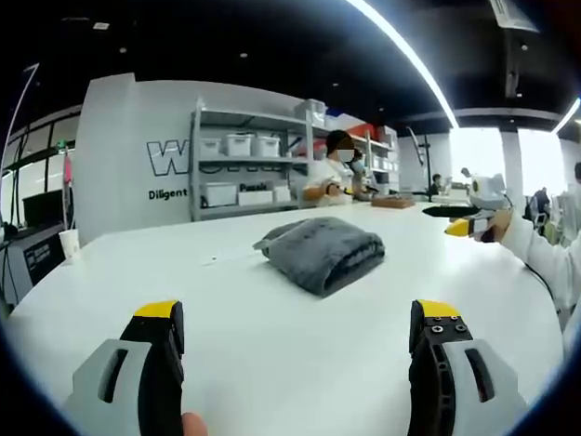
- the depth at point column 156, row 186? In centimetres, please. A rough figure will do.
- Roughly 208 cm.
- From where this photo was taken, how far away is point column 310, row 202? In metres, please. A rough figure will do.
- Roughly 1.78 m.
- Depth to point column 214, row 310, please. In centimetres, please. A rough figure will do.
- Roughly 21 cm.
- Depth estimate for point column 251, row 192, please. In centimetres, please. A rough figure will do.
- Roughly 242 cm.
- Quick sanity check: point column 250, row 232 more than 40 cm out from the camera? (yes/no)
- Yes.
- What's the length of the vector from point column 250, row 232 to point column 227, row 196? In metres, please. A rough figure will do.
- Roughly 1.78 m.
